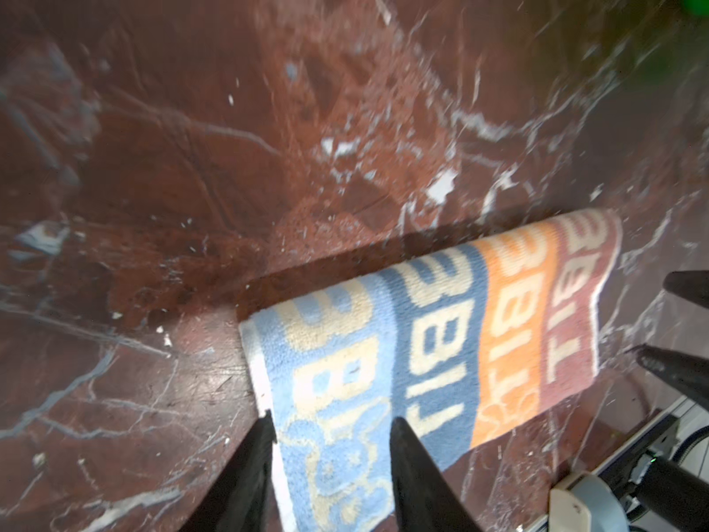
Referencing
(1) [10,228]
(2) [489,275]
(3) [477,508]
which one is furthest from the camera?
(3) [477,508]

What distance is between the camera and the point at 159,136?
102mm

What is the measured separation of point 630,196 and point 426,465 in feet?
1.018

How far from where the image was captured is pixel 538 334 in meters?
0.218

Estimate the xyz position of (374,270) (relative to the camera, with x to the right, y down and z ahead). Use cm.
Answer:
(1.0, 0.2, 16.2)

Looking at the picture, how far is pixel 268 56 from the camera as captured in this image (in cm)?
11.4

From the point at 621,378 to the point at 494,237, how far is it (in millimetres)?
300

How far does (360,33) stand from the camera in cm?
12.9

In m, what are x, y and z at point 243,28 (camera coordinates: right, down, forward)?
(-0.041, -0.083, 0.108)

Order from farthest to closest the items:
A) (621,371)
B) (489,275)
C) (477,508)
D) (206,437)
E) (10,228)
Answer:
(621,371)
(477,508)
(489,275)
(206,437)
(10,228)

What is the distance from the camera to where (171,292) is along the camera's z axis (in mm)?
114

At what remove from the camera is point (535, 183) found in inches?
8.25

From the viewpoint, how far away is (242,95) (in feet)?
0.367

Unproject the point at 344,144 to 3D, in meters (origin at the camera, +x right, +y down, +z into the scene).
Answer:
(-0.005, -0.052, 0.137)

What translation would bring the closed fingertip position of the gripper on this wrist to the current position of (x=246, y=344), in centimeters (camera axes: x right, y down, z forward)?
(-3.5, -2.1, 2.3)

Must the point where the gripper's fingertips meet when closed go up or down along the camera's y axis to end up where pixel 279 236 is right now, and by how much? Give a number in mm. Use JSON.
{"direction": "up", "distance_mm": 63}

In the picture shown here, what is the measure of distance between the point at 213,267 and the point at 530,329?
0.202 meters

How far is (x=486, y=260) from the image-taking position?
0.562ft

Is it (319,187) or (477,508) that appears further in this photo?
(477,508)

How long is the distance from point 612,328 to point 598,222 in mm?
157

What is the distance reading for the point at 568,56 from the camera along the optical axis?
0.645 ft

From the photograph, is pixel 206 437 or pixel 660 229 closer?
pixel 206 437

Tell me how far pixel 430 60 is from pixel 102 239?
0.160 metres

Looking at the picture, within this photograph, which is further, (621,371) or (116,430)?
(621,371)

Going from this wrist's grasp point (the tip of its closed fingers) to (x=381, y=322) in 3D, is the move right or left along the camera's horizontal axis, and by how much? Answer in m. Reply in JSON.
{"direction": "right", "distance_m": 0.020}

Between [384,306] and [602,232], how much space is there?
0.177 metres

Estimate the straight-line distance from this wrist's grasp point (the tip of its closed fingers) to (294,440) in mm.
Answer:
58
